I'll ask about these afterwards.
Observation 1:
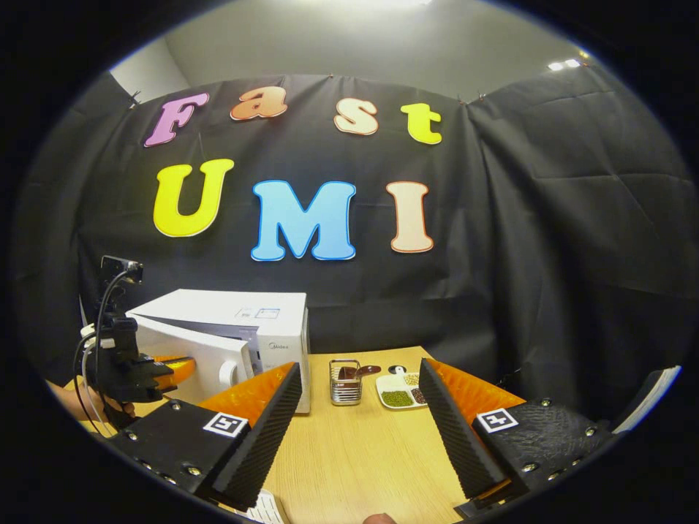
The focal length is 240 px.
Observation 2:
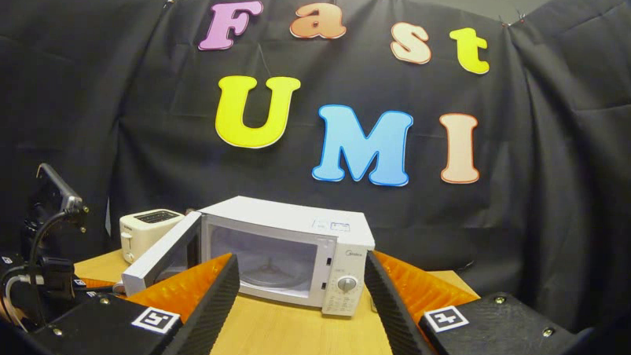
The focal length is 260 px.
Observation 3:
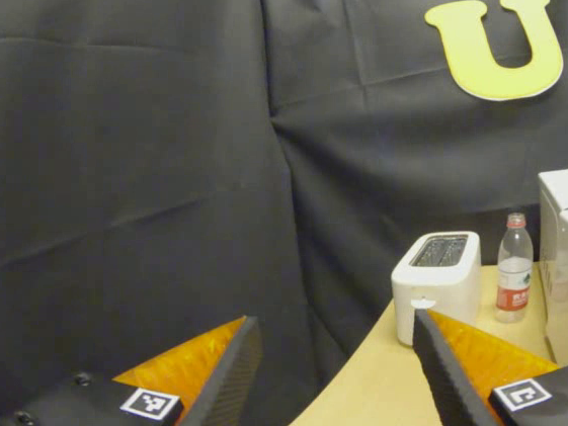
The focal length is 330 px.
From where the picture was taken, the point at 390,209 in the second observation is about 0.87 m away.
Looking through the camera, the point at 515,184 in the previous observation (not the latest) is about 0.80 m away.
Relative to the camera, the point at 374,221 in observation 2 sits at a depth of 0.87 m.
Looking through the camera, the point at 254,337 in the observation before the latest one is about 0.40 m away.
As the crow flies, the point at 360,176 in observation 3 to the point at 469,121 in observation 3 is 0.34 m.
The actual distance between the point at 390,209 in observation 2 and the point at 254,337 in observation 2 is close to 0.65 m.
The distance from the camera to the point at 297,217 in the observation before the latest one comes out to 0.65 m.
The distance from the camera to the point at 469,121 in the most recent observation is 0.67 m.
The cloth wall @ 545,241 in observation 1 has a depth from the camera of 0.62 m.
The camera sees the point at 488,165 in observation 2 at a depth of 0.83 m.
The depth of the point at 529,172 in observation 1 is 0.65 m.
